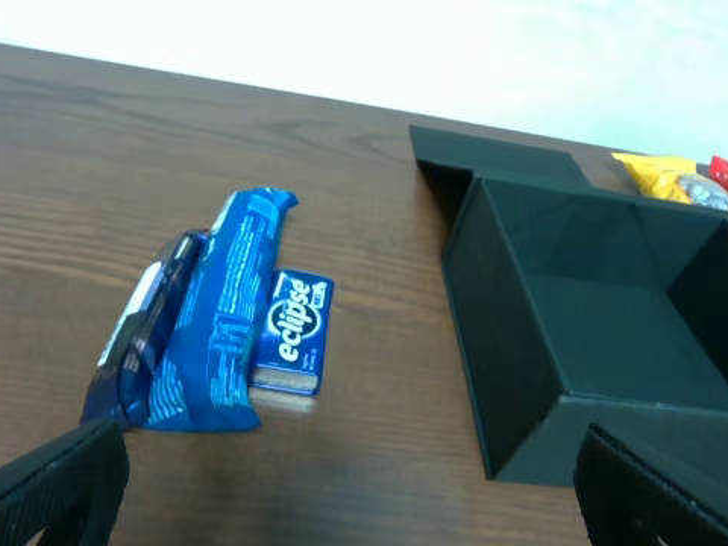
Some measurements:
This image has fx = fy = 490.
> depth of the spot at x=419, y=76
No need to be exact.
Around 0.59 metres.
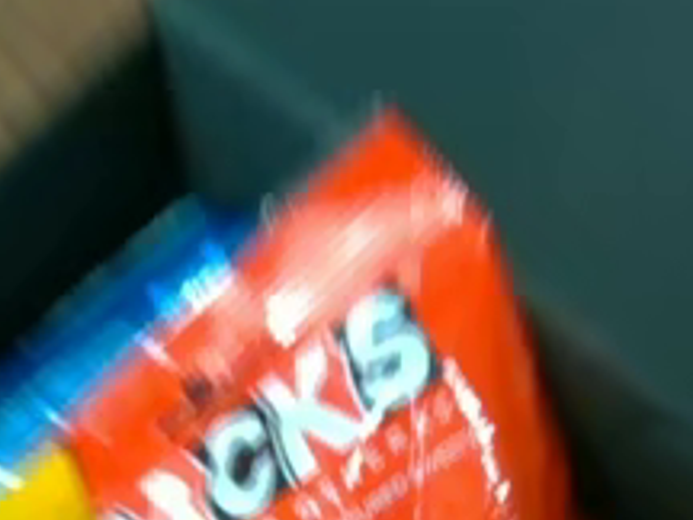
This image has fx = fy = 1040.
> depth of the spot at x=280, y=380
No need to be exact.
Around 0.18 metres.
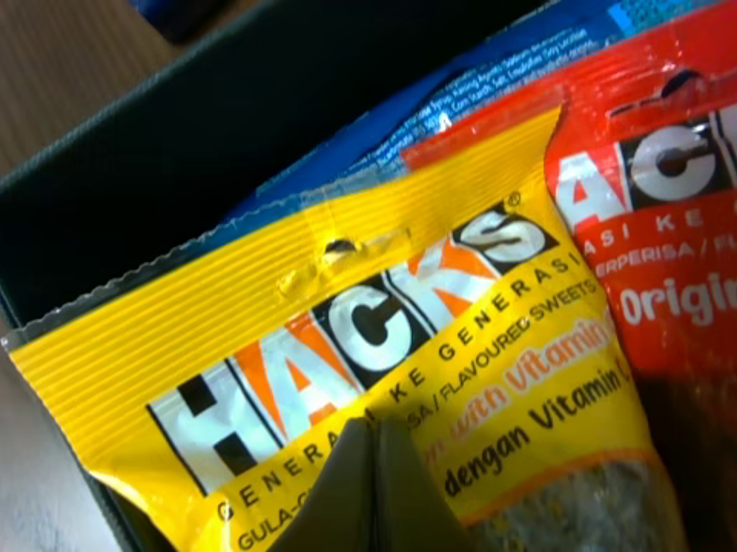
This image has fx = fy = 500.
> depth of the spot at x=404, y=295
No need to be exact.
Around 0.10 metres.
